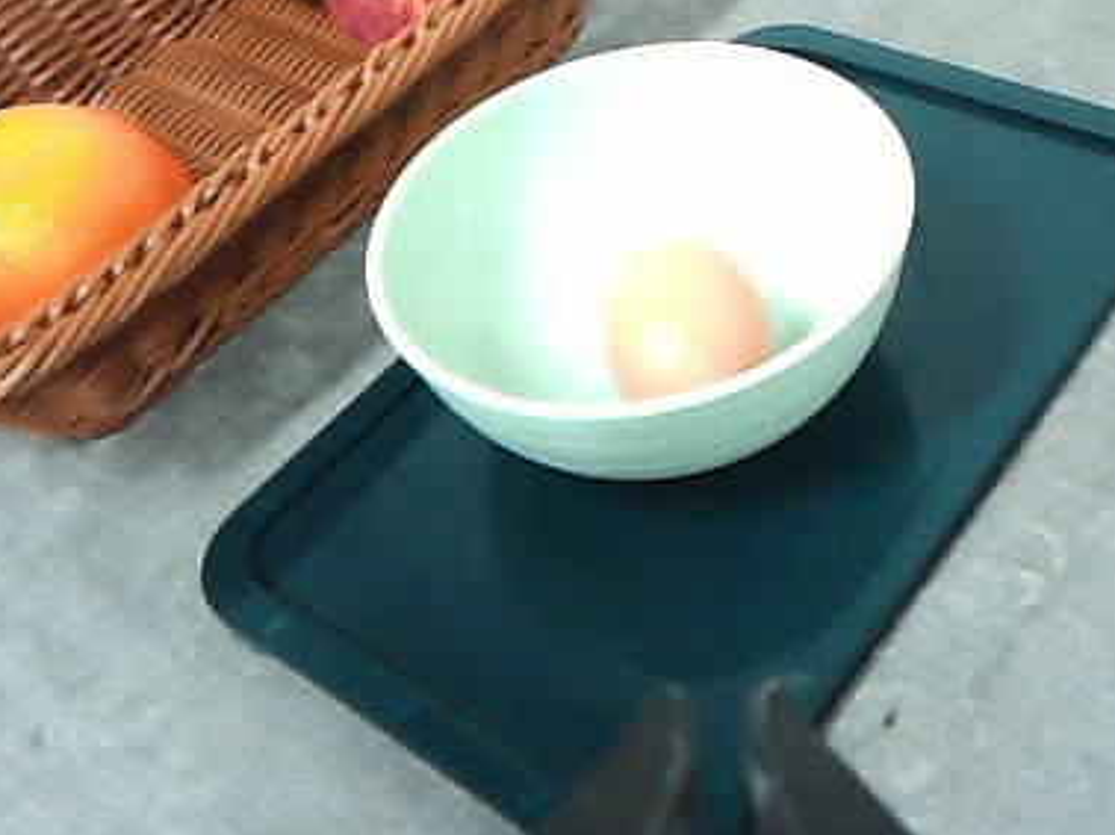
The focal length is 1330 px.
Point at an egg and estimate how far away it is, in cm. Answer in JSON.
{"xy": [685, 320], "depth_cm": 33.5}
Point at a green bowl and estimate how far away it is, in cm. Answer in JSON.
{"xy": [794, 151], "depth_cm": 35.7}
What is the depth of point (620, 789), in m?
0.10
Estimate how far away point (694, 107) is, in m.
0.36
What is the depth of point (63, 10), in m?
0.47
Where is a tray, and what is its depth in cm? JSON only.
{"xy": [1045, 184], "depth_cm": 39.2}
